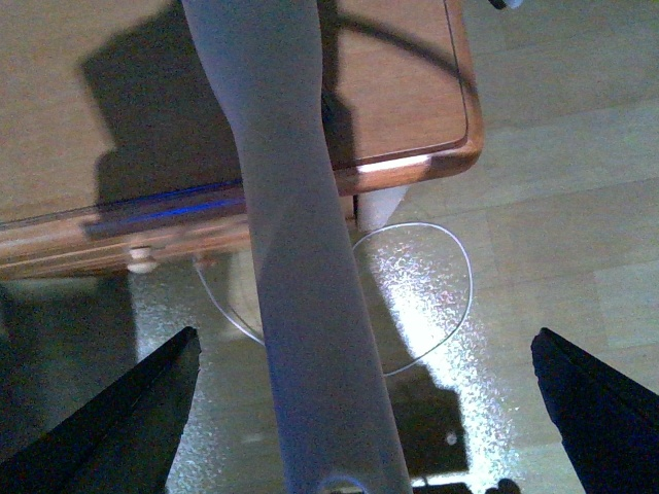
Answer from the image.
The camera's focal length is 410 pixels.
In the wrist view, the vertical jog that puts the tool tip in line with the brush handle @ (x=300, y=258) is 0.9 inches up.
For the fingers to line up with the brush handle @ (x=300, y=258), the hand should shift 0.6 inches to the left.
